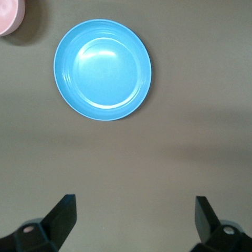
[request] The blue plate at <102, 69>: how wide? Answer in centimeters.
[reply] About 20.2 cm, judging by the image.
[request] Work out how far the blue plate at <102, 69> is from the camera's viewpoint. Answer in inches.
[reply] Close to 16.8 in.
